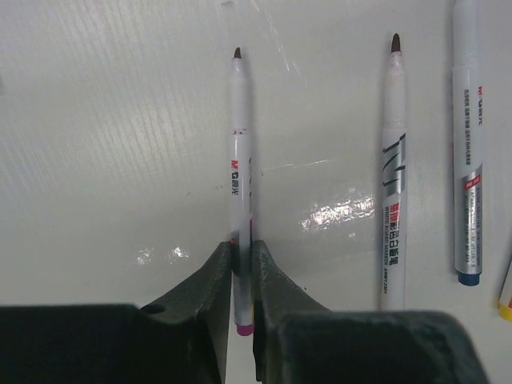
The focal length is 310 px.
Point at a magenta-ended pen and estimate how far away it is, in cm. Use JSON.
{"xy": [240, 152], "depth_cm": 13.0}
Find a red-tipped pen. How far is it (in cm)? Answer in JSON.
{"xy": [392, 184], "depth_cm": 13.2}
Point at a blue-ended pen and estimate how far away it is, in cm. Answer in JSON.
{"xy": [468, 159], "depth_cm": 12.8}
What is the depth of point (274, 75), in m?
0.125
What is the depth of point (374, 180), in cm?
13.7
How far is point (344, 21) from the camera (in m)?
0.118
